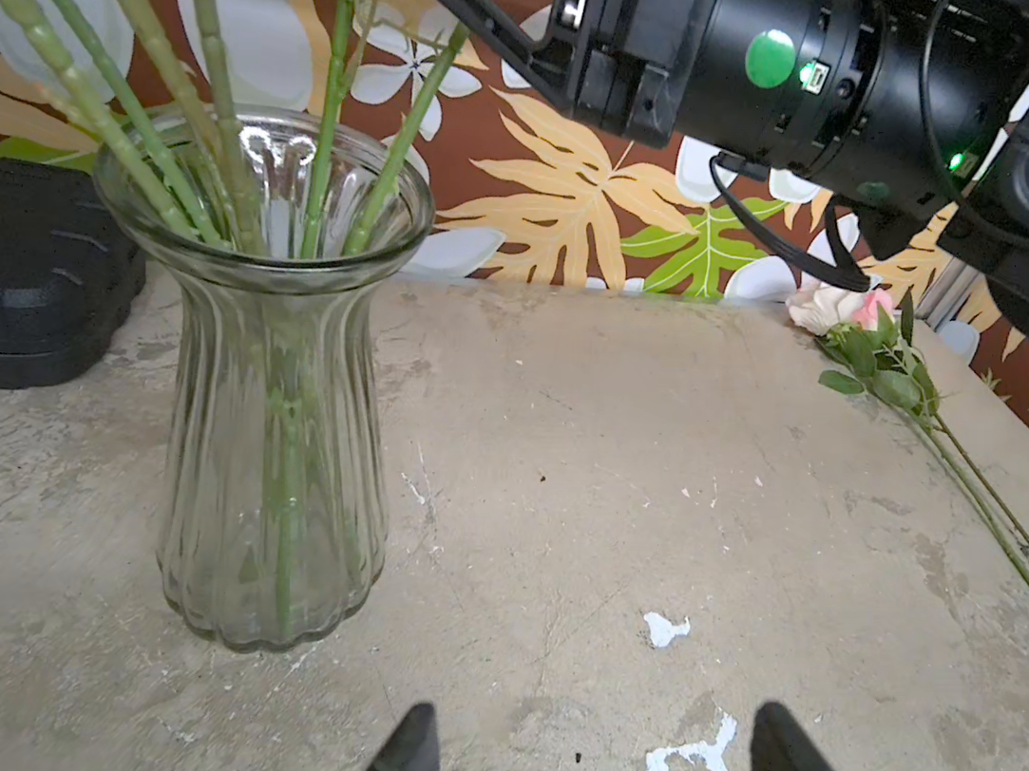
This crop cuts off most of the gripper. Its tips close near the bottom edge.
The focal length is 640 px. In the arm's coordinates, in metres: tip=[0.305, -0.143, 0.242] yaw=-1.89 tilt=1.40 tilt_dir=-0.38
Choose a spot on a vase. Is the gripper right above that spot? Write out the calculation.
Vase: at (274, 507)
Where the gripper would land: below the image
Error right in the image ≈ -0.093 m
Error up in the image ≈ 0.128 m
Image right, in the arm's axes = (cos(yaw), sin(yaw)) = (cos(-1.89), sin(-1.89)) = (-0.314, -0.949)
Image up, in the arm's axes = (-sin(yaw), cos(yaw)) = (0.949, -0.314)
Move = error right × image right + error up × image up = -0.093 × (-0.314, -0.949) + 0.128 × (0.949, -0.314) = (0.151, 0.048) m
Goal = tip + move = (0.305, -0.143) + (0.151, 0.048) = (0.456, -0.095) m
Distance to move = √(0.151² + 0.048²) = 0.158 m
Lined up (within 0.02 m)? 0.158 ≥ 0.02, so no
